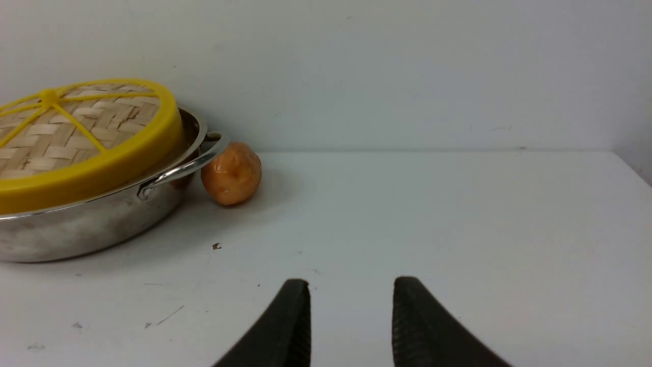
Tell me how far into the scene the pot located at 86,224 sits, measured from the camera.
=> 15.9 inches
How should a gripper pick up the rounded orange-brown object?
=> Approach it from the open right side and close the fingers gently around it, keeping clear of the metal handle next to it.
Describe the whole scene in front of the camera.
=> A shiny metal pan topped with a yellow-rimmed woven cover sits at the left on a white surface, with a rounded orange-brown object just beside it. The rest of the surface is mostly bare apart from a few dark specks and marks, with a plain pale wall behind. Two dark gripper fingers reach in from the bottom edge.
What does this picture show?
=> It shows a robot gripper's view of a white surface holding a metal pan with a woven, yellow-rimmed cover and a rounded orange-brown object.
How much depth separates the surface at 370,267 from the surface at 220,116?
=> 8.5 inches
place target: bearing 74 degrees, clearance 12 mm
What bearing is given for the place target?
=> 74 degrees
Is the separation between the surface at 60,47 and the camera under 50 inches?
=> Yes
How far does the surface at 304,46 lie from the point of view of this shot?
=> 21.8 inches
